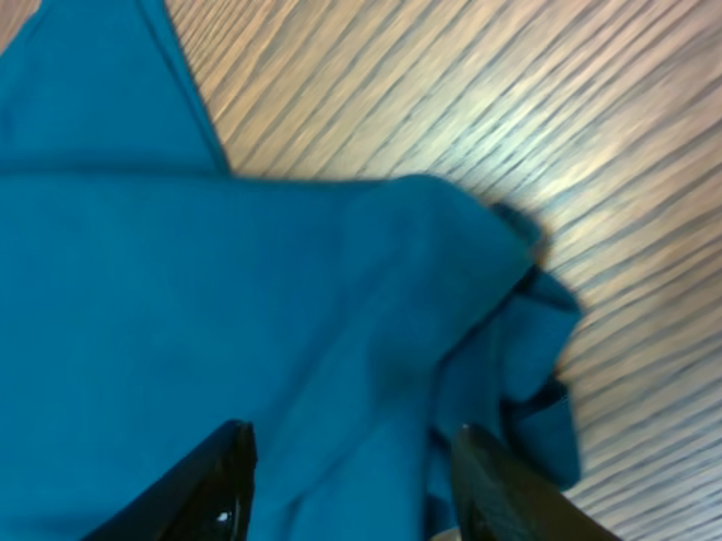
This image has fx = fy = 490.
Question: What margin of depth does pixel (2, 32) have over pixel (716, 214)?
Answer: About 12.1 centimetres further away.

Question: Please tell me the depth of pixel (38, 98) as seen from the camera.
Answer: 24.9 centimetres or so.

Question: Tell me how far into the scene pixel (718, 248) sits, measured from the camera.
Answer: Close to 14.1 centimetres.

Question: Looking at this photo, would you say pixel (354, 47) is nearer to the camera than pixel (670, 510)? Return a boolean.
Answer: False

